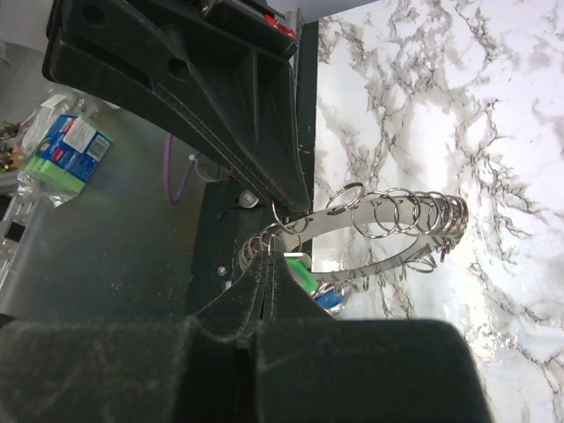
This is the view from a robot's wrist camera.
In camera coordinates, the spot at pixel 360,220 has a depth of 167 mm.
The camera sees the spot at pixel 85,57 at a depth of 134 mm.
From the lens, the spot at pixel 534,87 is about 388 mm away.
The spot at pixel 204,220 has a depth from the camera of 476 mm.
The camera sees the spot at pixel 310,39 at a depth of 568 mm.
Looking through the camera, the spot at pixel 267,190 is about 159 mm away.
Seen from the camera, the spot at pixel 230,16 lies at a depth of 152 mm.
